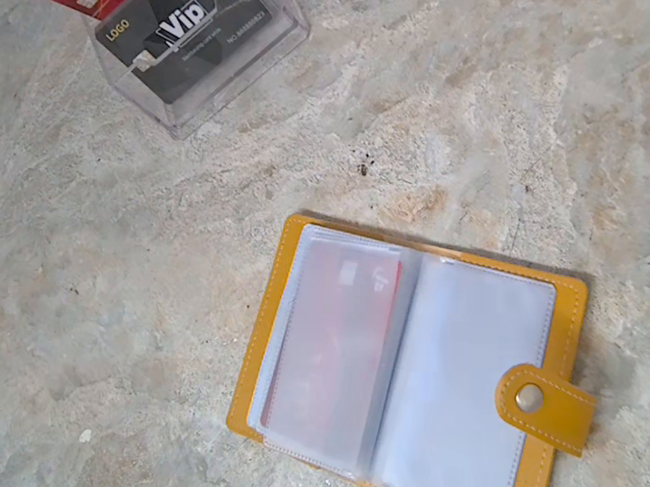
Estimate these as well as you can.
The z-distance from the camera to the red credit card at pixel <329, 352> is 29.0 centimetres.
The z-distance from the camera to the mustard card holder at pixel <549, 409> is 21.2 centimetres.
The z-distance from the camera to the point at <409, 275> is 27.8 centimetres.
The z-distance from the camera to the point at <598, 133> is 24.7 centimetres.
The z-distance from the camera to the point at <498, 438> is 24.1 centimetres.
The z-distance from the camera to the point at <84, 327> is 40.8 centimetres.
